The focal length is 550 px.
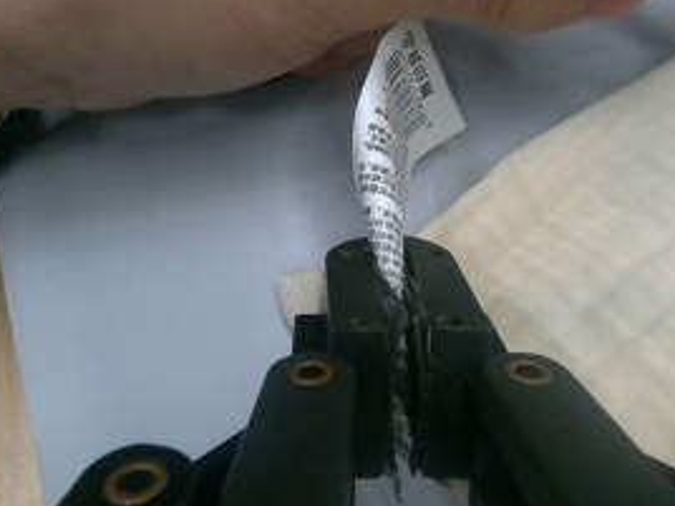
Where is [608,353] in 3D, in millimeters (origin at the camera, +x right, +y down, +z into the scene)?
(53, 20, 108)

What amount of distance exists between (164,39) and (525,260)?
88mm

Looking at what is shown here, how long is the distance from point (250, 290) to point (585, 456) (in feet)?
0.277

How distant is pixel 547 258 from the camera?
0.397 ft

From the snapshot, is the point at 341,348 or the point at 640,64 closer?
the point at 341,348

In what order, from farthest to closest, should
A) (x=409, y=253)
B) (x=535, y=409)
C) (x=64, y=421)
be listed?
(x=64, y=421) > (x=409, y=253) > (x=535, y=409)

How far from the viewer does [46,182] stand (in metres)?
0.149

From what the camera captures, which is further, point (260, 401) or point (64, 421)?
point (64, 421)

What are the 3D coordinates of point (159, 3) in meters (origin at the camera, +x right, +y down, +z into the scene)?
(-0.032, -0.045, 0.098)

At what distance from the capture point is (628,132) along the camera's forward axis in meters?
0.133

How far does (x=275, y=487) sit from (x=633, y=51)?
0.145 metres

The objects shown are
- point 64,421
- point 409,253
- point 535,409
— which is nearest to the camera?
point 535,409

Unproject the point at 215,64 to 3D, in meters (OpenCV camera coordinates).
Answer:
(-0.024, -0.038, 0.109)

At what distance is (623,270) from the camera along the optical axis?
0.377 ft

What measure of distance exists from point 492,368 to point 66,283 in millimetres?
107

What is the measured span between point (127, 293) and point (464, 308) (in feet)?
0.279

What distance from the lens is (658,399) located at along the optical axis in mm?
103

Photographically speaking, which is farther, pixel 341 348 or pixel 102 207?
pixel 102 207

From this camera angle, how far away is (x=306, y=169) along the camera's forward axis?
14.0cm

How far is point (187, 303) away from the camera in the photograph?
0.127 metres

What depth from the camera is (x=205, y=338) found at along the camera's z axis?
12.3cm

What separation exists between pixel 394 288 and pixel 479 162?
0.047 m

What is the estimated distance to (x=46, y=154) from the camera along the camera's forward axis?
0.153m
